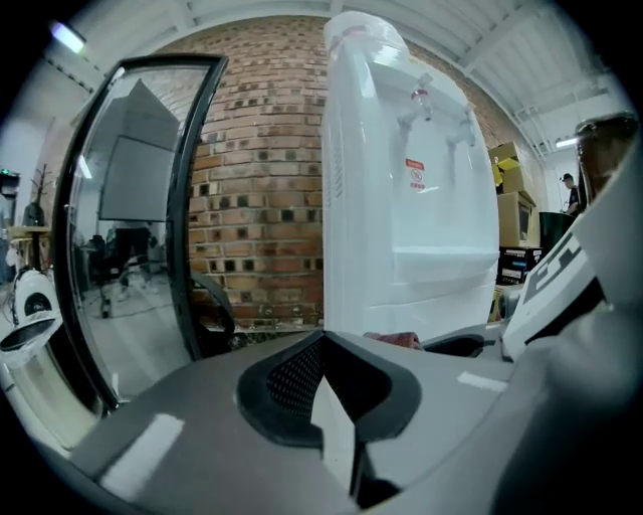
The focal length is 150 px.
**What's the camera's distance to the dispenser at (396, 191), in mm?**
Around 172 mm.

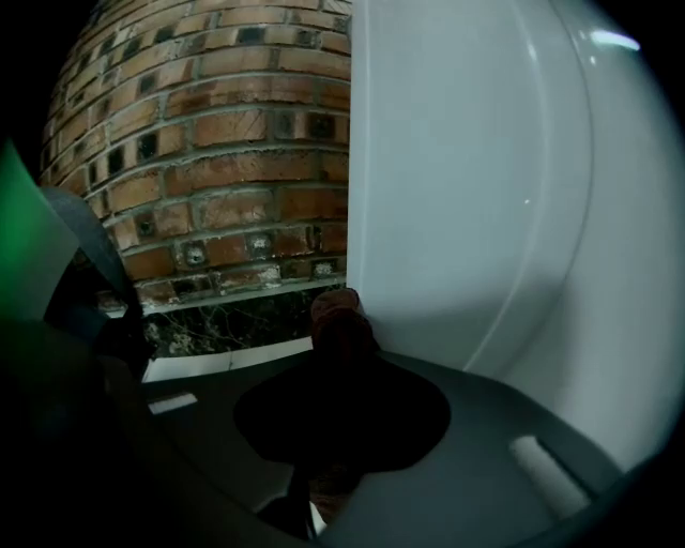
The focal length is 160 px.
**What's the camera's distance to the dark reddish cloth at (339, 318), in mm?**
Around 87 mm.

